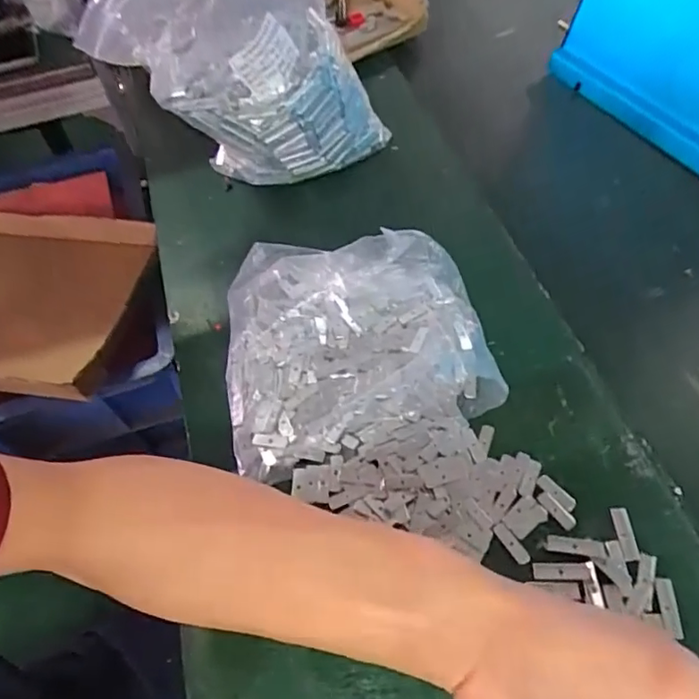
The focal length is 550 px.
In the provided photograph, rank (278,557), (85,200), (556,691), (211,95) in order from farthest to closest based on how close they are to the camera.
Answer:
(85,200)
(211,95)
(278,557)
(556,691)

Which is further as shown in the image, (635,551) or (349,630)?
(635,551)

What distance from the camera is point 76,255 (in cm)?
64.0

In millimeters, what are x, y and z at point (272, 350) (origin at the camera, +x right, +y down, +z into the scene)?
(-56, 1, 401)

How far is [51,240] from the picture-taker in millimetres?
636

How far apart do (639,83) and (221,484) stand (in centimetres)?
63.7

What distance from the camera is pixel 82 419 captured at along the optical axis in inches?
23.10

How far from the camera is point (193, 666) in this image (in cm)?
31.1

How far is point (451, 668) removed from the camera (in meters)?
0.220

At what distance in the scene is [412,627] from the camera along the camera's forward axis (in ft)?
0.751

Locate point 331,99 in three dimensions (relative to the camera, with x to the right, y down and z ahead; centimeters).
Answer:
(-1.4, -19.1, 42.3)

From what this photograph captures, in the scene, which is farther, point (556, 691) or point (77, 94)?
point (77, 94)

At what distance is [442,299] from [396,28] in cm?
32.8

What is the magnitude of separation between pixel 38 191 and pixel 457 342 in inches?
22.51

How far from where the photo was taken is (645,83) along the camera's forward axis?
0.625 meters

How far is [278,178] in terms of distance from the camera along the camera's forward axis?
0.480 meters

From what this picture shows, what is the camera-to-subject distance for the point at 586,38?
570 mm

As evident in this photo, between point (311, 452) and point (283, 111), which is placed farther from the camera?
point (283, 111)

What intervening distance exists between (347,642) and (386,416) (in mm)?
150

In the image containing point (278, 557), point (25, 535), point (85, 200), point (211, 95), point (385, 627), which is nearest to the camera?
point (385, 627)

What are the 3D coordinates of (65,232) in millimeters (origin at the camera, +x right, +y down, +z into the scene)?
(-323, -133, 631)

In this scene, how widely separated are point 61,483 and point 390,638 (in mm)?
194

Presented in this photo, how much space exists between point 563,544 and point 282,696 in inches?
6.95
